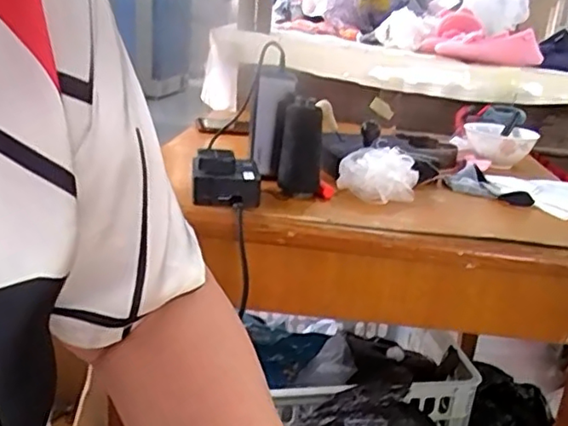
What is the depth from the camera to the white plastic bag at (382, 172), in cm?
73.7
